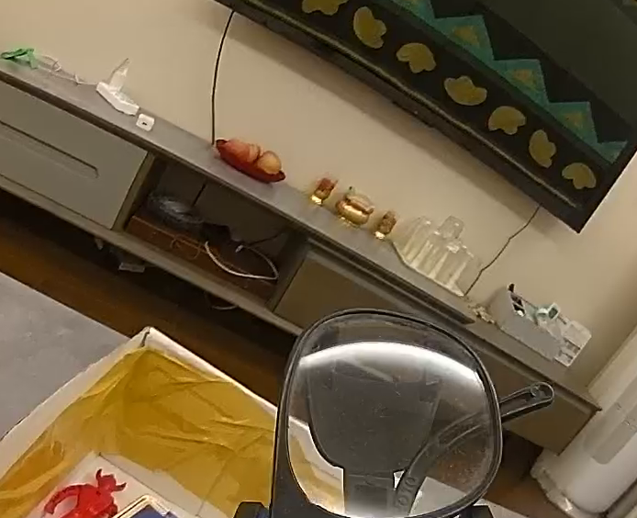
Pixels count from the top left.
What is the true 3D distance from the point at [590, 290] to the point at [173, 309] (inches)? 60.6 inches
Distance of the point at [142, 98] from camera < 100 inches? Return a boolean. true
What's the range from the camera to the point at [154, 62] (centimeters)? 165.3 centimeters
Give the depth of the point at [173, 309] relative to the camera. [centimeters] 166.4 centimeters
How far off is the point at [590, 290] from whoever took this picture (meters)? 2.024 meters
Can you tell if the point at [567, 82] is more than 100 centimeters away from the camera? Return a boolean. true
